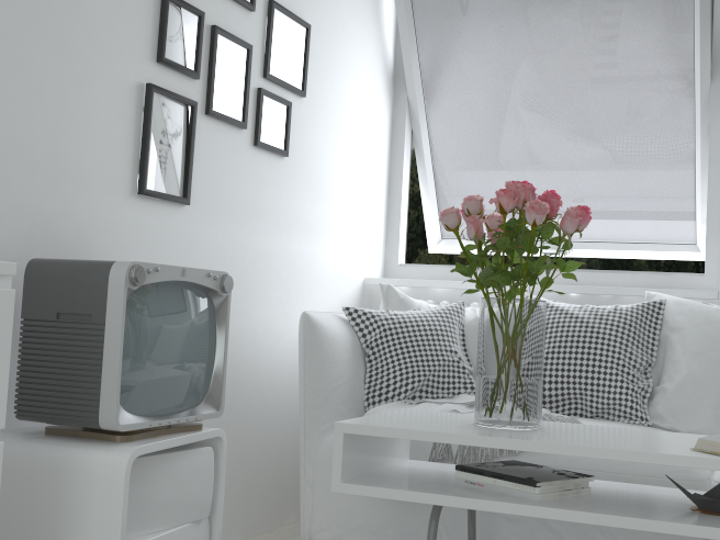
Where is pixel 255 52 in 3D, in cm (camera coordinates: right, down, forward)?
(-34, -72, 322)

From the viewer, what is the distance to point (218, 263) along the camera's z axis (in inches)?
120

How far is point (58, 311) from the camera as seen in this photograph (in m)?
2.06

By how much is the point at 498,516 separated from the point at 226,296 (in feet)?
3.48

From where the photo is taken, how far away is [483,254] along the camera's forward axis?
2.28m

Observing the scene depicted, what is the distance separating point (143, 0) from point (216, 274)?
0.86 m

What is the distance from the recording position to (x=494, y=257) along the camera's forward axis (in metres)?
2.43

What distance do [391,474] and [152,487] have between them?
0.59 m

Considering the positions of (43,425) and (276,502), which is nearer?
(43,425)

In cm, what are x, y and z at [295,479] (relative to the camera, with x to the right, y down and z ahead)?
(-23, 76, 359)

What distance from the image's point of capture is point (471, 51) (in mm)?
4141

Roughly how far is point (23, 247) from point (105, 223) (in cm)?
30

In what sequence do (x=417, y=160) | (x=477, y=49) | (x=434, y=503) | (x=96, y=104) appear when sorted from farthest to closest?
(x=417, y=160), (x=477, y=49), (x=96, y=104), (x=434, y=503)

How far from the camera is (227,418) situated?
3140mm

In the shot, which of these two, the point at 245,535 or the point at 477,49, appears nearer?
the point at 245,535

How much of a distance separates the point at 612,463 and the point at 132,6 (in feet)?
5.95

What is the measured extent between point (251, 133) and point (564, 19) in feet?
4.93

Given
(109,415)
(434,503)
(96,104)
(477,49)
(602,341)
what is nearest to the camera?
(109,415)

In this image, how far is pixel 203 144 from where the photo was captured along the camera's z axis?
116 inches

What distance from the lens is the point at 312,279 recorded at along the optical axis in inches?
144

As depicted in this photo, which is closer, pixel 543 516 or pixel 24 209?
pixel 543 516

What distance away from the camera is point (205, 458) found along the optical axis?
231cm

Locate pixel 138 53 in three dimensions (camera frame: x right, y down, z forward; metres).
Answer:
(-0.59, -0.58, 2.65)
